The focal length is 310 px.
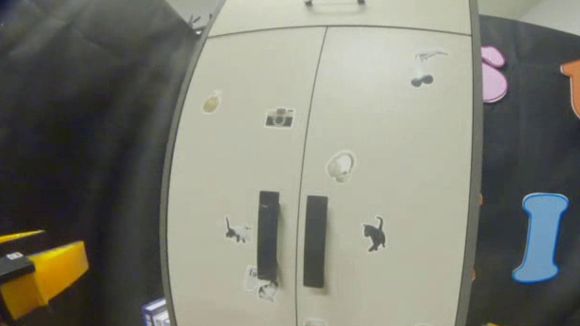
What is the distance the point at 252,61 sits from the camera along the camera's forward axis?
0.555 meters

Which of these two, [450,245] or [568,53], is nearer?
[450,245]

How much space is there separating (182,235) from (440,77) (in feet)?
1.798

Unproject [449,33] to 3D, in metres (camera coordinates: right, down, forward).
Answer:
(0.257, -0.278, 0.449)

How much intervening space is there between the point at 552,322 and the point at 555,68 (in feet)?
3.651

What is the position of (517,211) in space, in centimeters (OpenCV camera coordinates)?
(71.0, 16.3, 74.8)

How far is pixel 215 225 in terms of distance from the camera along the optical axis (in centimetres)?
51.8

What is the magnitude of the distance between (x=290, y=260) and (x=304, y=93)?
1.014 ft

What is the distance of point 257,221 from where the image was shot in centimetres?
49.2

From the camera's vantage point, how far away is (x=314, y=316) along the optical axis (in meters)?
0.441

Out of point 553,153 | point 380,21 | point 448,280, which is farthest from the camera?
point 553,153

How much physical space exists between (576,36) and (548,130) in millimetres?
582

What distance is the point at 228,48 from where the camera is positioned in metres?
0.584

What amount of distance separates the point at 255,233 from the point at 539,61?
3.761 feet

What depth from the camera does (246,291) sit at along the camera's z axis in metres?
0.487

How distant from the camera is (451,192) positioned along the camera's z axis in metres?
0.400

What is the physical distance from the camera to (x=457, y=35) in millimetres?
444

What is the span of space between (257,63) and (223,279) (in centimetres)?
43.7

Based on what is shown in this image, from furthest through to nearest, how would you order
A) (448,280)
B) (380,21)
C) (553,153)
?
(553,153), (380,21), (448,280)

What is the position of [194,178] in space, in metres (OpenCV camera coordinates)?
(-0.182, 0.027, 0.552)

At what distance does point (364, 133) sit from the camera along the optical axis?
1.505 ft

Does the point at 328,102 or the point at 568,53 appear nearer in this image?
the point at 328,102
